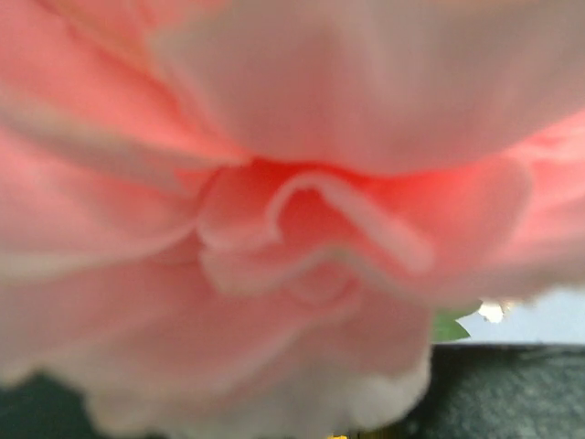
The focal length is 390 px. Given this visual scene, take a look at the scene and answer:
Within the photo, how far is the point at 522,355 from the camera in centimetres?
3.0

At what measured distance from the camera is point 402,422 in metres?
0.030

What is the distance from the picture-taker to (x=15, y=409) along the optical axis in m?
0.032

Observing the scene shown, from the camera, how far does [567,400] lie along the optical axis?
2.8 centimetres

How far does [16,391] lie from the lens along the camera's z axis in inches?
1.30

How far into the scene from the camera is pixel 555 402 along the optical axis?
1.10 inches

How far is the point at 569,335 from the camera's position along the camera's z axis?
22.73 inches

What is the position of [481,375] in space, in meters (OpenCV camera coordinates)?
(0.015, 0.012, 0.030)

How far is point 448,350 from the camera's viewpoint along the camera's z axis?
3.2cm

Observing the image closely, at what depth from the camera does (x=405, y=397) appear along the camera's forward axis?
29mm
